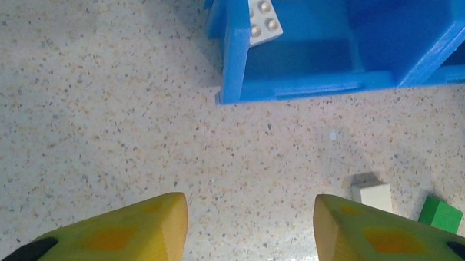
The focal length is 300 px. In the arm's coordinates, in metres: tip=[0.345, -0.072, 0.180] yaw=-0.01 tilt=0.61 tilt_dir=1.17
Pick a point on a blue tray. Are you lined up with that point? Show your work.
Blue tray: pixel (393, 6)
Where the gripper would land, going straight down: (200, 156)
Offset right in the picture ≈ 0.145 m
Offset up in the picture ≈ 0.120 m
Picture right, in the arm's axes = (cos(yaw), sin(yaw)) = (cos(-0.01), sin(-0.01)) = (1.000, -0.010)
Picture up, in the arm's axes = (-sin(yaw), cos(yaw)) = (0.010, 1.000)
Move = offset right · picture right + offset up · picture up = 0.145 · (1.000, -0.010) + 0.120 · (0.010, 1.000) = (0.146, 0.119) m
New position = tip + move = (0.345, -0.072) + (0.146, 0.119) = (0.491, 0.047) m
Distance to move = √(0.146² + 0.119²) = 0.188 m
Lined up (within 0.02 m)? 0.188 ≥ 0.02, so no
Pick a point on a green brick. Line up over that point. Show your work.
Green brick: pixel (441, 216)
Where the gripper would land, going straight down: (200, 156)
Offset right in the picture ≈ 0.234 m
Offset up in the picture ≈ -0.062 m
Picture right, in the arm's axes = (cos(yaw), sin(yaw)) = (cos(-0.01), sin(-0.01)) = (1.000, -0.010)
Picture up, in the arm's axes = (-sin(yaw), cos(yaw)) = (0.010, 1.000)
Move = offset right · picture right + offset up · picture up = 0.234 · (1.000, -0.010) + (-0.062) · (0.010, 1.000) = (0.233, -0.064) m
New position = tip + move = (0.345, -0.072) + (0.233, -0.064) = (0.578, -0.136) m
Distance to move = √(0.233² + (-0.064)²) = 0.242 m
Already lined up (within 0.02 m)? 0.242 ≥ 0.02, so no
